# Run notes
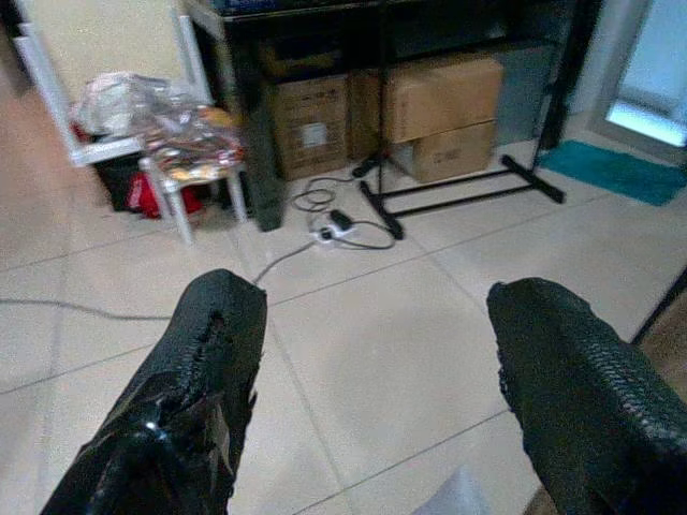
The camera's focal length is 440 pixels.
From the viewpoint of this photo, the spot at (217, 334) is 7 centimeters away.
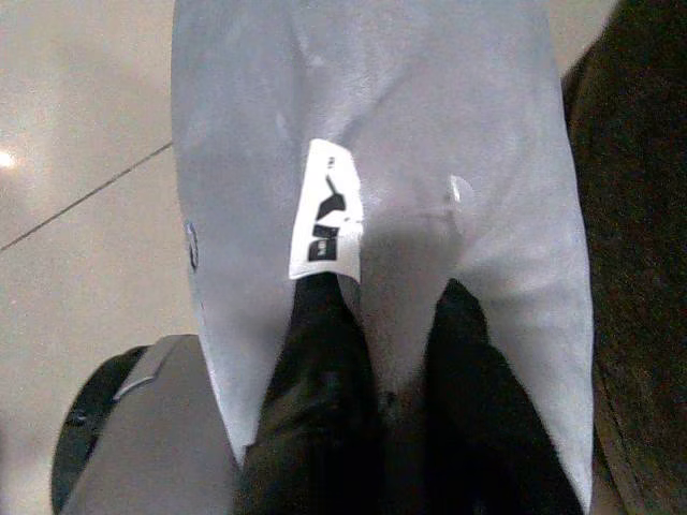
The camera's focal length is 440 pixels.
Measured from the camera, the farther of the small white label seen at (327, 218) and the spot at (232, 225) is the spot at (232, 225).
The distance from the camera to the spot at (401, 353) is 6 centimeters.
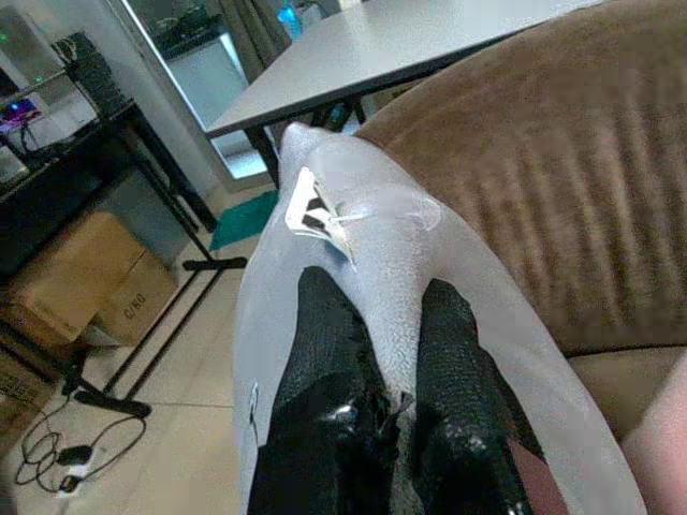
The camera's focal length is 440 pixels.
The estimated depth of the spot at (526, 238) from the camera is 49 centimeters.
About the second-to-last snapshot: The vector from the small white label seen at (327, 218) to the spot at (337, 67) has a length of 3 centimeters.
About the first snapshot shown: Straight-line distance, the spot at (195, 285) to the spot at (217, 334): 2 centimeters.
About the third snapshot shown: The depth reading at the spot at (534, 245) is 49 centimeters.
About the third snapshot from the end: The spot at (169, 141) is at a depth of 124 centimeters.
